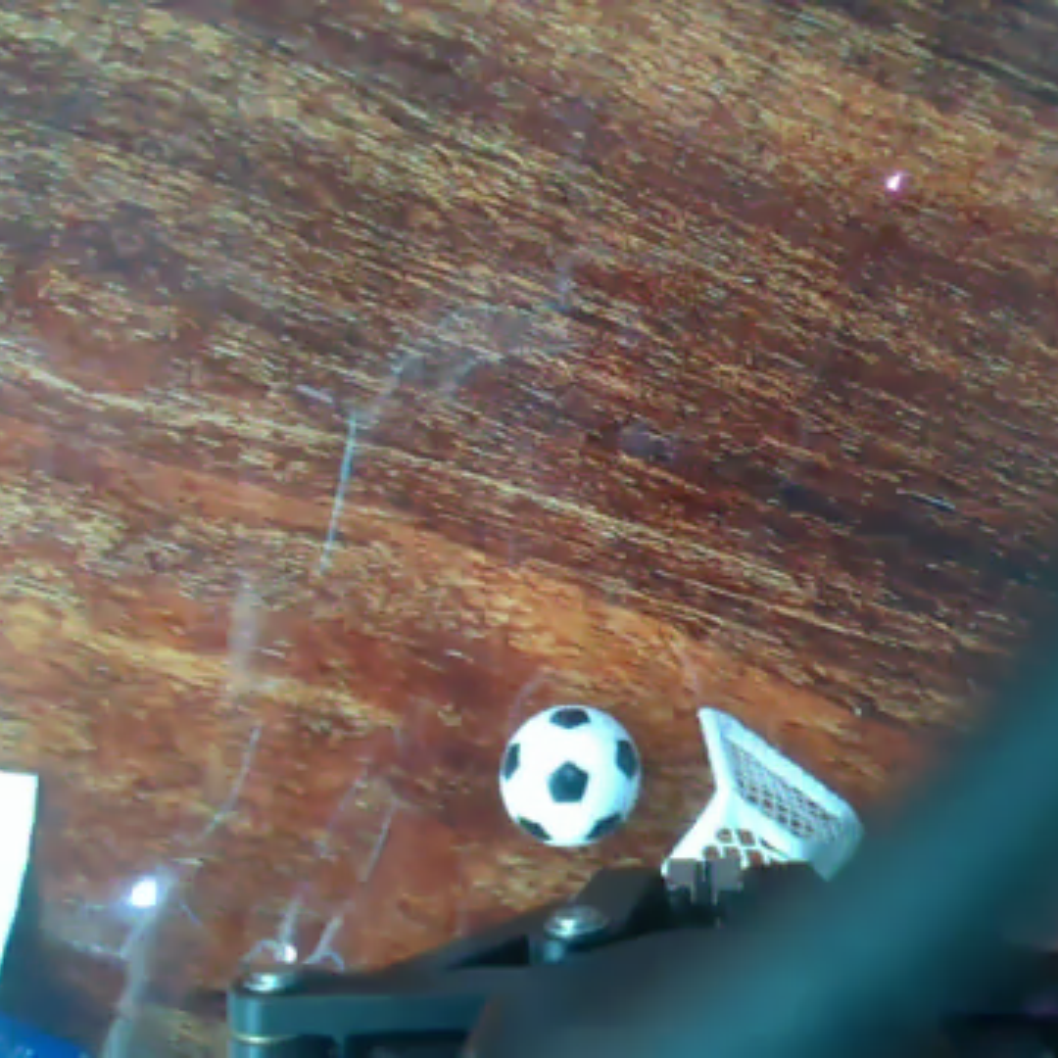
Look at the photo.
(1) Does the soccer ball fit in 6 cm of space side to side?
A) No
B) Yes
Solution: B
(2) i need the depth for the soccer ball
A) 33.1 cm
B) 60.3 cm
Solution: A
